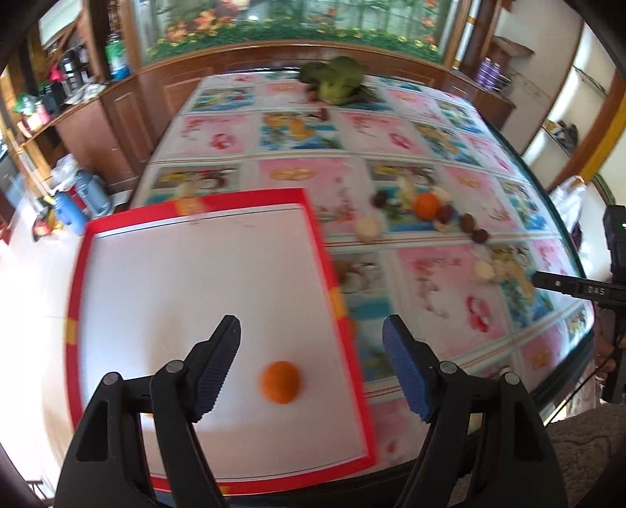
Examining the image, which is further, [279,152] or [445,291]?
[279,152]

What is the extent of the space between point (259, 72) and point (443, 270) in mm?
611

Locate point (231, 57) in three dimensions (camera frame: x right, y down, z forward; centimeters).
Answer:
(-39.6, -100.0, 84.0)

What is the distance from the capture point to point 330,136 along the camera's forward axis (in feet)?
1.12

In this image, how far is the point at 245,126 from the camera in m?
0.34

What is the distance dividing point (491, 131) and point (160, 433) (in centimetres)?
82.8

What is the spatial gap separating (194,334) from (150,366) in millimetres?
53

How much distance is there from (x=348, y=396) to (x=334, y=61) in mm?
503

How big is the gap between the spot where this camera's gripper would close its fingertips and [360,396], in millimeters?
85

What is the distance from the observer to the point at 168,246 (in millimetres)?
215

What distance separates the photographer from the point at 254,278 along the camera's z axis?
213 millimetres

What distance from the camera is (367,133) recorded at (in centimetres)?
35.8

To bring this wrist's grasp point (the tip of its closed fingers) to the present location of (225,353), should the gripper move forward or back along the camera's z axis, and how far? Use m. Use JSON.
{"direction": "back", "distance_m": 0.039}

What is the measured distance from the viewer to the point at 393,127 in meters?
0.38

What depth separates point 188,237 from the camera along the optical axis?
22.4cm

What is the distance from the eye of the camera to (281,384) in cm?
15.2

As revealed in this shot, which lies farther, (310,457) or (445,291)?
(445,291)

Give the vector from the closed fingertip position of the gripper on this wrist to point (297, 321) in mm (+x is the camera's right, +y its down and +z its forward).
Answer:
(-11, 19, 68)

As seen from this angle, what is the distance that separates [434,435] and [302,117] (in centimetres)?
43.7

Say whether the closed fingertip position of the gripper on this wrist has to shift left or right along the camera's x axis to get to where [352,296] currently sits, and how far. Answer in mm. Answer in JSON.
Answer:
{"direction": "right", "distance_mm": 39}

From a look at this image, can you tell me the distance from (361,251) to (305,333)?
0.337 ft

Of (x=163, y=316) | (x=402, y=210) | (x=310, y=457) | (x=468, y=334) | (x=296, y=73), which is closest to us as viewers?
(x=310, y=457)

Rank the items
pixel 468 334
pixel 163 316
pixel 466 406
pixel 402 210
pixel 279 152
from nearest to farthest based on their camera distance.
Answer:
pixel 466 406, pixel 163 316, pixel 468 334, pixel 402 210, pixel 279 152

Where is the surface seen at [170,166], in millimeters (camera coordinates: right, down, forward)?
(-196, -128, 278)

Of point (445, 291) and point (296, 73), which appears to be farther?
point (296, 73)

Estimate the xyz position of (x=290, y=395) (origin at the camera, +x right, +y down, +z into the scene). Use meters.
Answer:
(-0.015, 0.100, 0.154)

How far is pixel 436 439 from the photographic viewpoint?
0.140 ft
